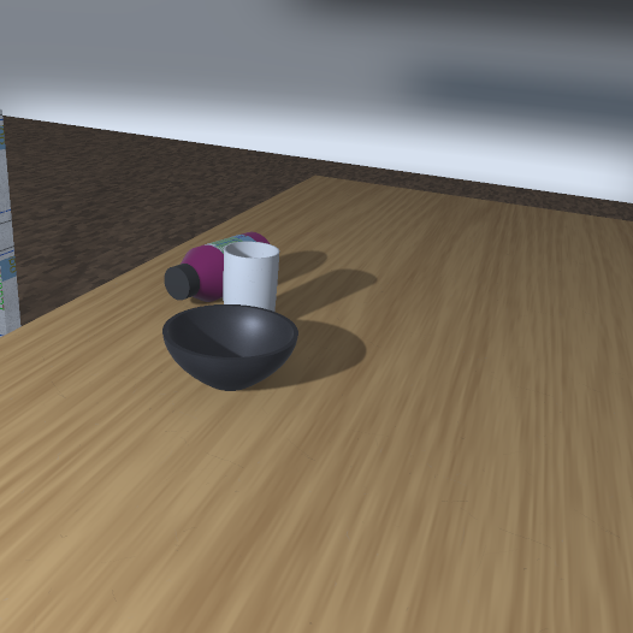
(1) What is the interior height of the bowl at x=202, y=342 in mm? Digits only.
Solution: 37
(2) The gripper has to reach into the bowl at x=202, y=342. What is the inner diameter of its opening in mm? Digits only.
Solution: 87
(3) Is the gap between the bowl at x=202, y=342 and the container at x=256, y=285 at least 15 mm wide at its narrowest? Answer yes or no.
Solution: Yes.
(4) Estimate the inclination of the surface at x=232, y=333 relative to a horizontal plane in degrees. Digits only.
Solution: 52
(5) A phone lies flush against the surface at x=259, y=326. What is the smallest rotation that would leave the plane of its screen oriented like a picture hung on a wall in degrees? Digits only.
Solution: 27
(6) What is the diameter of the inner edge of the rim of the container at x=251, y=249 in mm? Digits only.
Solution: 43
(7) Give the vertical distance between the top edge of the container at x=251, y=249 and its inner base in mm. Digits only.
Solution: 65
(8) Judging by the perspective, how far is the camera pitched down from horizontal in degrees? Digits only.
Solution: 23
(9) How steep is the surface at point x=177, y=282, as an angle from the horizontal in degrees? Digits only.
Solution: 90
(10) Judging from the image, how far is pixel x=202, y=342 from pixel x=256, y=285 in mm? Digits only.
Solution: 70
